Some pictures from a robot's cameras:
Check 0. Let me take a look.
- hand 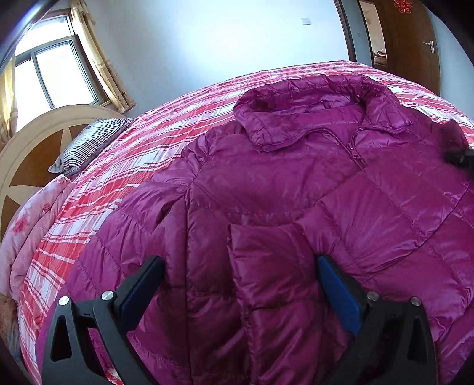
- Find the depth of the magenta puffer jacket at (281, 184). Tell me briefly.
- Depth: 134 millimeters.
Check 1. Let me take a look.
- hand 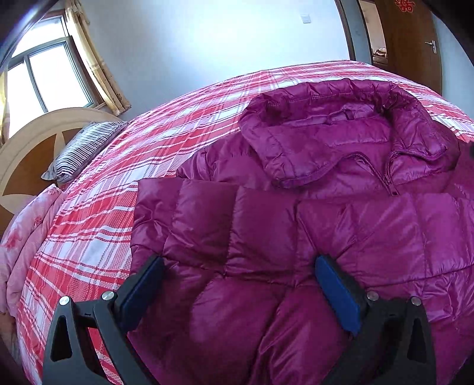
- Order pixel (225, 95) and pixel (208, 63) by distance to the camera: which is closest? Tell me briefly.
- Pixel (225, 95), it seems.
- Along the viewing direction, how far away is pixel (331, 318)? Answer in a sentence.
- The depth is 70 millimeters.
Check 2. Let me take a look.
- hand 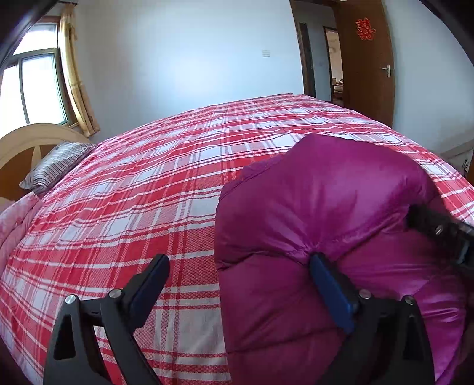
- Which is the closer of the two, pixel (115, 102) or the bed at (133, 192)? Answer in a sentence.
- Pretty sure it's the bed at (133, 192).
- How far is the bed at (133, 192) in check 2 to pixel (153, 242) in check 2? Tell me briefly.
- Best guess: 178 millimeters.
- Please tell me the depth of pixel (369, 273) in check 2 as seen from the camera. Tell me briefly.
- Looks like 85 millimeters.
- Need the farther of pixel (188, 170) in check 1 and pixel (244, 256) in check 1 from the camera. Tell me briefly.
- Probably pixel (188, 170) in check 1.
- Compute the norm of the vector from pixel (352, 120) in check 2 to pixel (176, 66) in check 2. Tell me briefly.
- Roughly 1901 millimeters in a straight line.
